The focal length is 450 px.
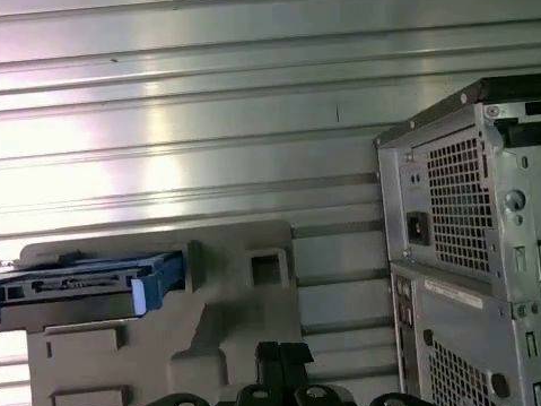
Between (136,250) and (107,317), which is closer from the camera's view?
(107,317)

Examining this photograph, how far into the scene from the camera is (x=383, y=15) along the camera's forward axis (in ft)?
1.235

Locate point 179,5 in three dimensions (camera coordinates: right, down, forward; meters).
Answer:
(-0.077, -0.166, 0.368)

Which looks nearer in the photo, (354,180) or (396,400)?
(396,400)

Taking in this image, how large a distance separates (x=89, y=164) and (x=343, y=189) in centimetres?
21.0

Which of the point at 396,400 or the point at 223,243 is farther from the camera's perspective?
the point at 223,243

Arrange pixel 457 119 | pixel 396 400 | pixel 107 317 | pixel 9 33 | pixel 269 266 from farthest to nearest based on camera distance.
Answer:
pixel 9 33 → pixel 269 266 → pixel 457 119 → pixel 107 317 → pixel 396 400

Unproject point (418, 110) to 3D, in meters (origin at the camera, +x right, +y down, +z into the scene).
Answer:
(0.123, -0.077, 0.377)

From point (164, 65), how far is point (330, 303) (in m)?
0.240

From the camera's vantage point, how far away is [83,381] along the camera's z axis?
0.348 m

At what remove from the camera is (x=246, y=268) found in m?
0.321

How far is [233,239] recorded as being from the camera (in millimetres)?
362

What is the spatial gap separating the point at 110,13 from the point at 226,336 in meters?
0.283

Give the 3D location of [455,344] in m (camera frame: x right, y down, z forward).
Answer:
(0.106, 0.081, 0.261)

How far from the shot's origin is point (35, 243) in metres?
0.355

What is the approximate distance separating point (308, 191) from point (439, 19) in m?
0.184

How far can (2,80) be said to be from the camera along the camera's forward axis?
35.8 cm

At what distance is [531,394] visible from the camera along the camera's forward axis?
20.2 centimetres

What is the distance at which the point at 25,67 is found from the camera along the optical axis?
0.361 metres

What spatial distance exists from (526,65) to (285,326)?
299 mm

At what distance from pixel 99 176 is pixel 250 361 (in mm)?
193

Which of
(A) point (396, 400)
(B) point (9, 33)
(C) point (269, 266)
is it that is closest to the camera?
(A) point (396, 400)

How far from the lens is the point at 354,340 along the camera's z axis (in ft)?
1.216
